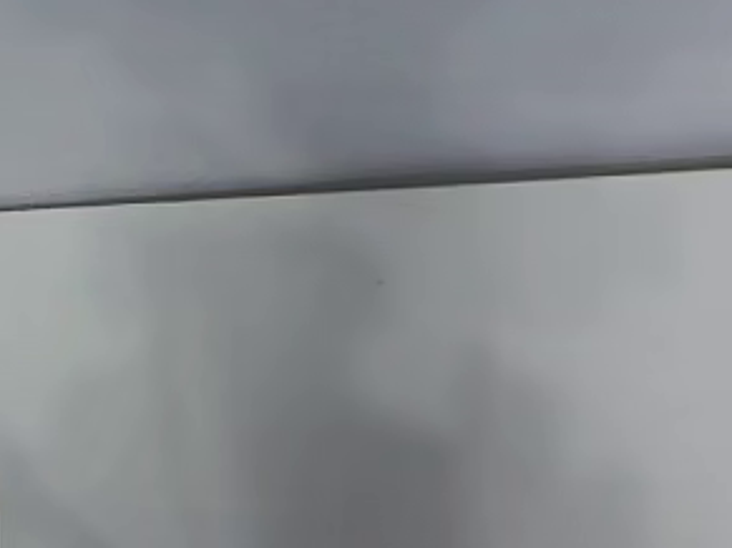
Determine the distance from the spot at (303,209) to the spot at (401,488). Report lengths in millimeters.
109 mm
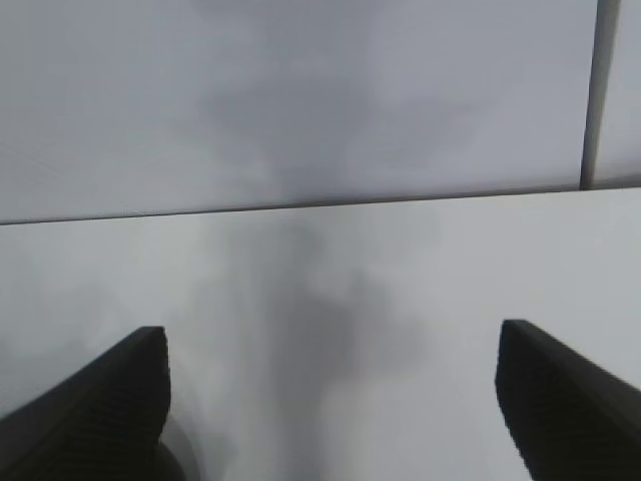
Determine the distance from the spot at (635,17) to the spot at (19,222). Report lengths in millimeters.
597 mm
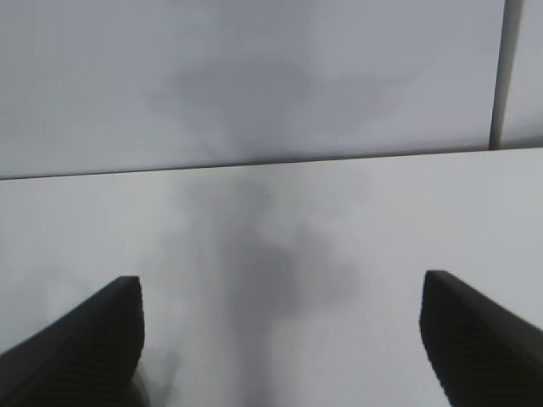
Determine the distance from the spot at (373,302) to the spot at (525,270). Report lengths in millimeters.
121 mm
